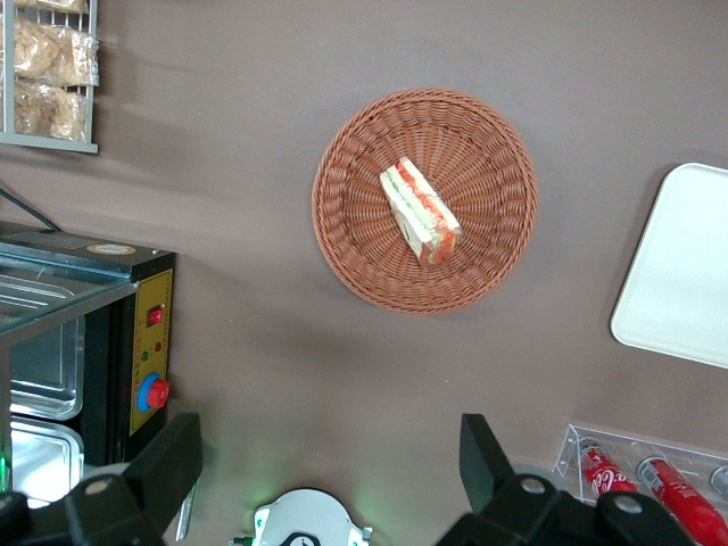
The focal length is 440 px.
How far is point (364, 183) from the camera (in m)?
0.616
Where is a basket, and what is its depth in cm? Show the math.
Position in the image: (353, 245)
Endpoints: (312, 201), (537, 201)
Size in the image = 537 - 312 = 225 px
True size: about 29.3 cm
Distance from the camera = focal length * true size / size in the image = 440 * 29.3 / 225 = 57.3 cm
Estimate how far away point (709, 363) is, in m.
0.646
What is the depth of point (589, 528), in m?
0.097
